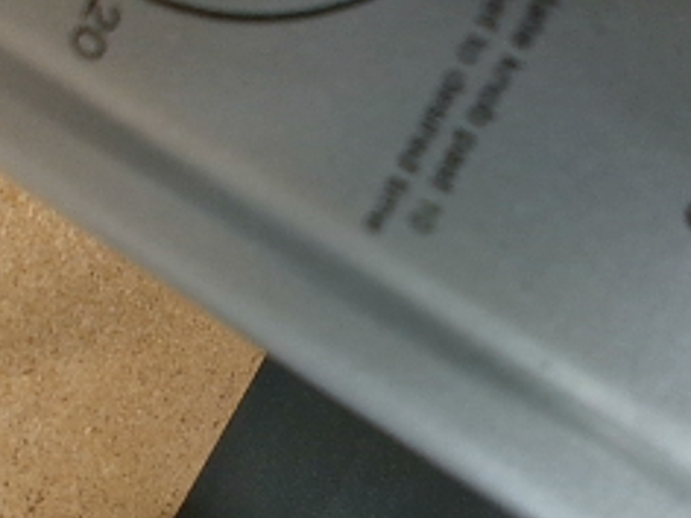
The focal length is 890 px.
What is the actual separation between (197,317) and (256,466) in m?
0.133

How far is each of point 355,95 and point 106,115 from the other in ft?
0.058

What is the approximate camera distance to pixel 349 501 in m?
0.453

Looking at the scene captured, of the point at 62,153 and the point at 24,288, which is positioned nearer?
the point at 62,153

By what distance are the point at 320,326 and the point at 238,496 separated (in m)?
0.440

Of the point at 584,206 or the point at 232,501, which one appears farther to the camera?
the point at 232,501

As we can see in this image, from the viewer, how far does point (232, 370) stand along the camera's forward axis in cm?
43.5

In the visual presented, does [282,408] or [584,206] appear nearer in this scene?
[584,206]

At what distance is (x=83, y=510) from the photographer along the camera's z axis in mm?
388

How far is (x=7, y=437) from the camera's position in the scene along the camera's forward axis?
30.7 centimetres

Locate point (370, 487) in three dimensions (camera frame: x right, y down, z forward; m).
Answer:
(0.013, 0.114, 0.448)

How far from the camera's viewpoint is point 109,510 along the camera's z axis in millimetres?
410

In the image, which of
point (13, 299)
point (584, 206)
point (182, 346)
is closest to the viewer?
point (584, 206)

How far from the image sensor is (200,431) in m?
0.446

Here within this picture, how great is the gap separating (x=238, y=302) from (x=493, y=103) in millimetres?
21

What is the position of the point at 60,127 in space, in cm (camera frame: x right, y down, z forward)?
(-2.0, -0.9, 6.3)

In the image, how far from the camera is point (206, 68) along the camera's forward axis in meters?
0.059

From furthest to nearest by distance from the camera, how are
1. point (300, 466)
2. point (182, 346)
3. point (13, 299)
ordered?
1. point (300, 466)
2. point (182, 346)
3. point (13, 299)

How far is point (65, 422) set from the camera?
1.093ft

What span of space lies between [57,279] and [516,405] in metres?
0.243

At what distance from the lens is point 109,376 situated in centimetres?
33.9

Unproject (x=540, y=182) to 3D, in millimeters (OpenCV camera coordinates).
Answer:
(12, -5, 53)

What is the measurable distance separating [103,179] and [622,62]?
0.115ft
